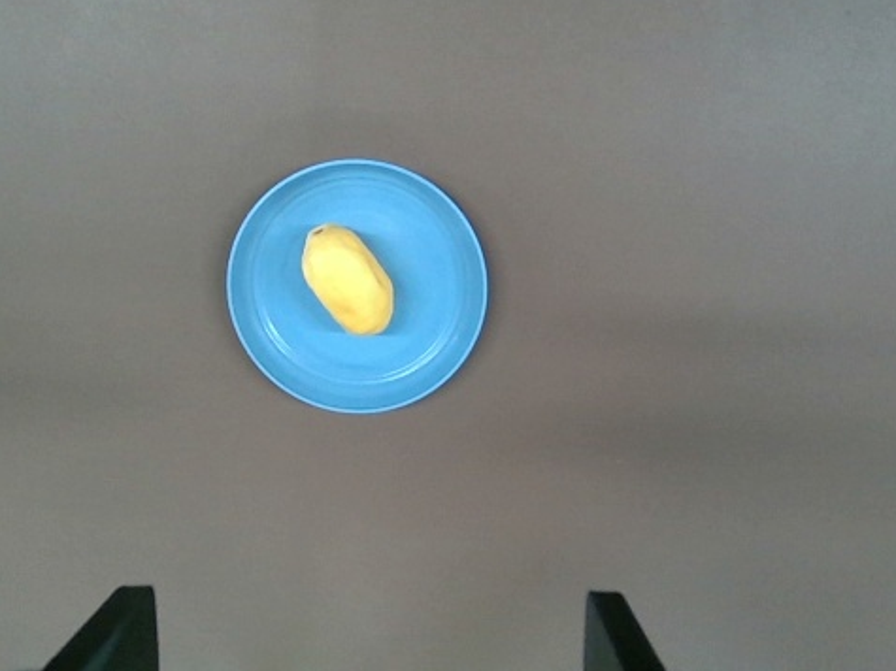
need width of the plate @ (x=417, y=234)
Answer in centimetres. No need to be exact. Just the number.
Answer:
20
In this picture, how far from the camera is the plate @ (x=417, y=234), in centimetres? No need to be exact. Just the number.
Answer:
56
